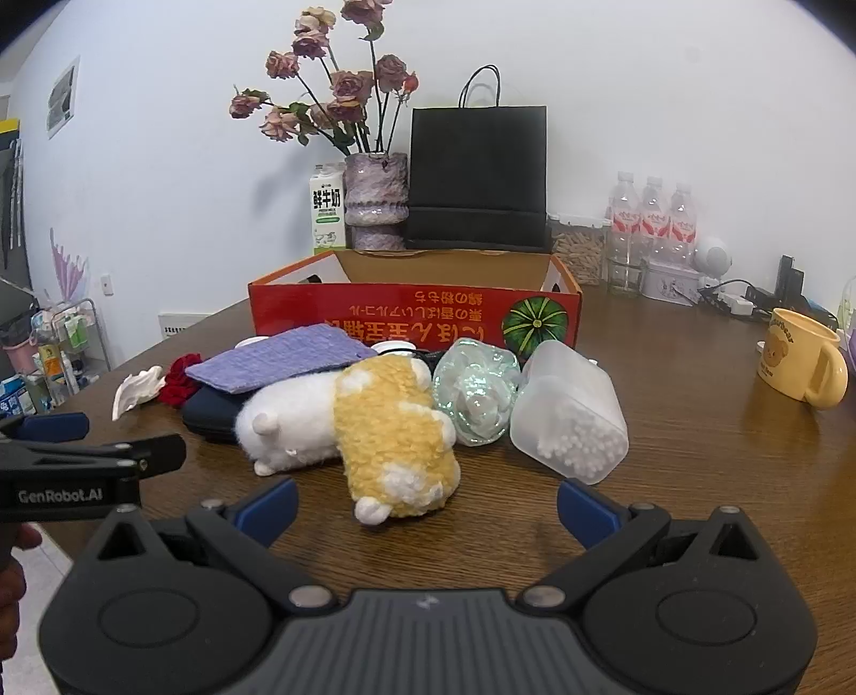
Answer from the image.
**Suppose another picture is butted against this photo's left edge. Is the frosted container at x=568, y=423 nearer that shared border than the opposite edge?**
no

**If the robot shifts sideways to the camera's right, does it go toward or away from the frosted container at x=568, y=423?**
toward

